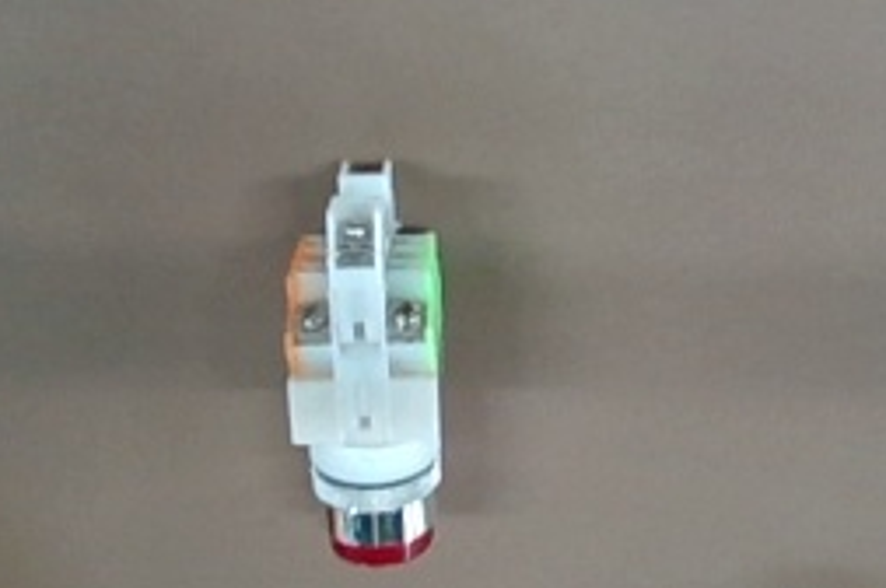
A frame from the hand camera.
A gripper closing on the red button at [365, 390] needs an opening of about 3 cm.
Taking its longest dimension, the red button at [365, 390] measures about 9 cm.
